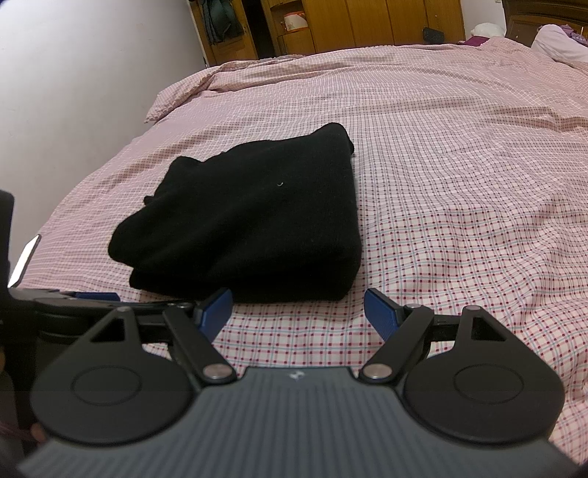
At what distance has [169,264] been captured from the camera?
0.677 ft

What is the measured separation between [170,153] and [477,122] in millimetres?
599

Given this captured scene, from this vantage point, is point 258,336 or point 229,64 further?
point 229,64

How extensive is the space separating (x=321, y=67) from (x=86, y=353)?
3.640 ft

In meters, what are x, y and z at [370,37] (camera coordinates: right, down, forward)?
(0.715, -1.914, 2.175)

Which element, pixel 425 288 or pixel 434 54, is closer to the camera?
pixel 425 288

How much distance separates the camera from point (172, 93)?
1064 mm

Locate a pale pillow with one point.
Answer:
[558, 44]

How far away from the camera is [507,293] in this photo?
15.9 cm

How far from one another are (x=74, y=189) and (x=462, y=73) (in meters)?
1.22

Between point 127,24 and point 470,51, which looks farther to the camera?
point 127,24

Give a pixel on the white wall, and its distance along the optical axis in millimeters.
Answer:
(92, 92), 1427 millimeters

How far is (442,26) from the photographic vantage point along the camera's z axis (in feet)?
6.29

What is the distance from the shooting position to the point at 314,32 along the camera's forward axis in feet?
7.38

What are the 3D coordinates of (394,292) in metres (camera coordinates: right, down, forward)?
(0.072, 0.048, 0.194)

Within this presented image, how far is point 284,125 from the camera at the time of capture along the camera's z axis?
1.628 ft

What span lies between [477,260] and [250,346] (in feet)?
0.64

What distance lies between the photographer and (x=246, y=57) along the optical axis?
8.807ft

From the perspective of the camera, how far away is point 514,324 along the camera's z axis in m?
0.14
